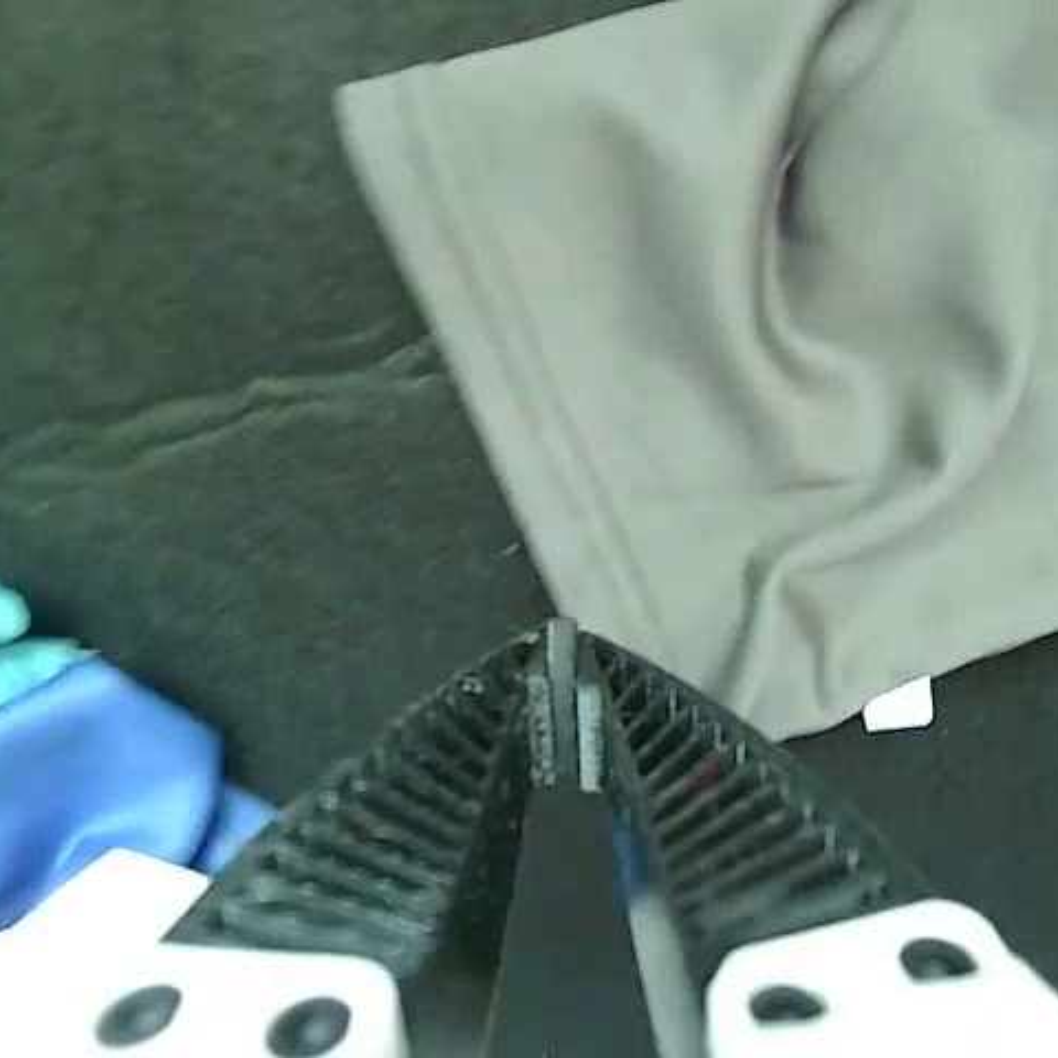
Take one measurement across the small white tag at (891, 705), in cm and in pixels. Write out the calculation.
True size ≈ 1.7 cm
Opposite edges: (862, 709), (934, 701)
Apparent size = √((934 - 862)² + (709 - 701)²) = 72 px
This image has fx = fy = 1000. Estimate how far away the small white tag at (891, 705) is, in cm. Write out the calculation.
Distance = focal length · true size / apparent size = 1000 · 1.7 / 72 = 23.6 cm
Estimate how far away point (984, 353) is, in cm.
21.3
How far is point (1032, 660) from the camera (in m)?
0.236
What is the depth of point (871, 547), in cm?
22.4
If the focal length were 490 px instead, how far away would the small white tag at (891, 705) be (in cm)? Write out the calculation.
Distance = focal length · true size / apparent size = 490 · 1.7 / 72 = 11.6 cm
